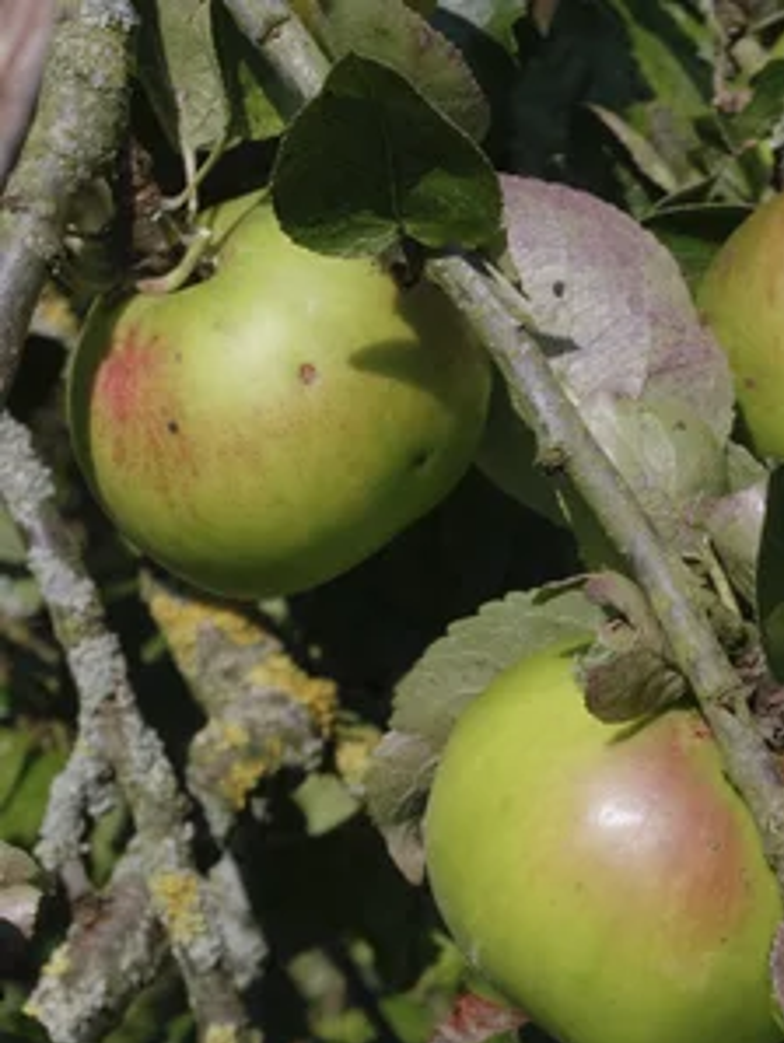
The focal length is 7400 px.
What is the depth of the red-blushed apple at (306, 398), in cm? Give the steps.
Opposite edges: (130, 546), (436, 287)
Physical span ≈ 6.4 cm
Apparent span = √((436 - 130)² + (546 - 287)²) = 401 px
Distance from the camera = focal length · physical span / apparent span = 7400 · 6.4 / 401 = 118.1 cm
